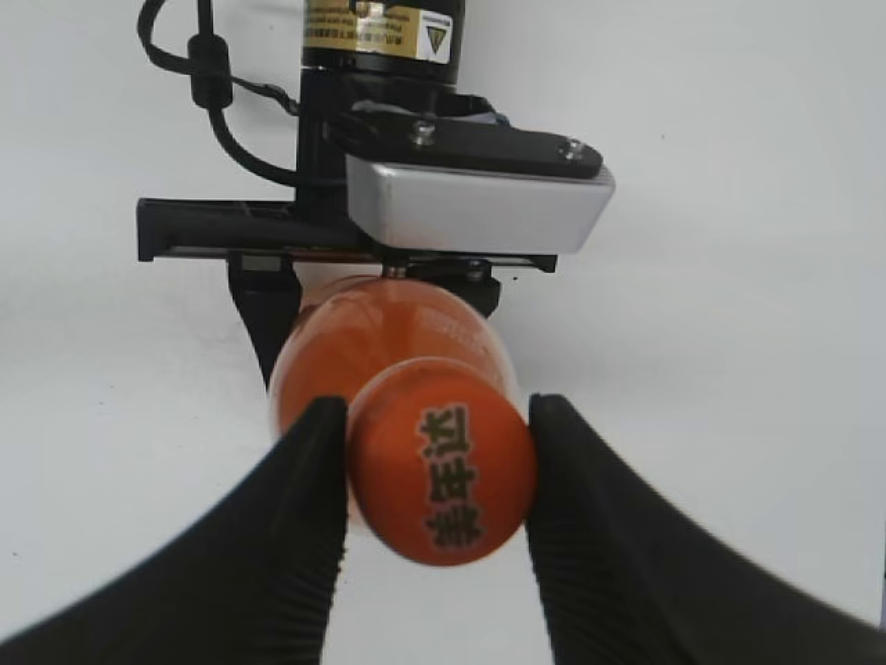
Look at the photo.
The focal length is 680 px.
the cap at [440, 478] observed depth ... 0.102 m
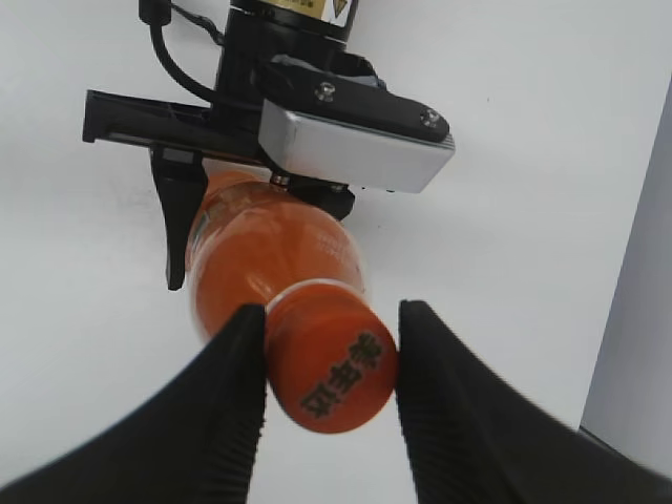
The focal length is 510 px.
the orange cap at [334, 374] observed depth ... 0.110 m
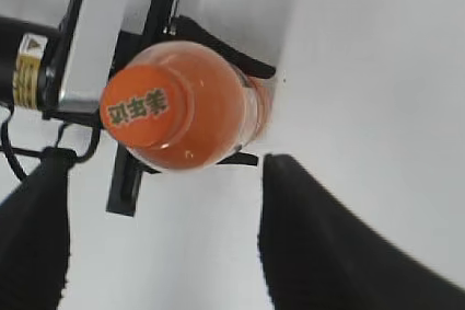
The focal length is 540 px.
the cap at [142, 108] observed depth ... 0.188 m
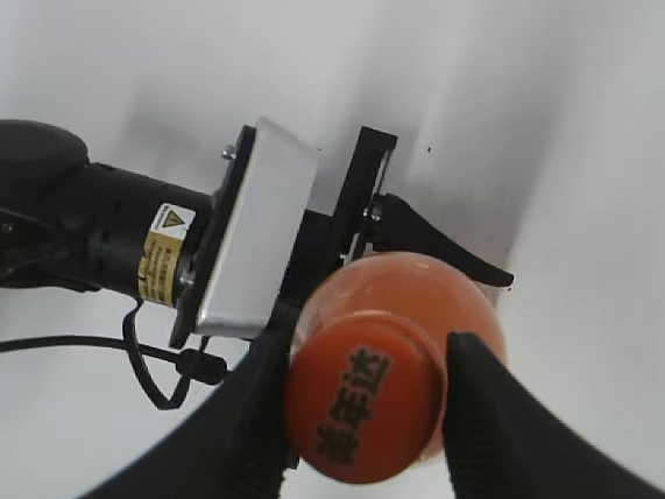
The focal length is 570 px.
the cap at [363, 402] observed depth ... 0.105 m
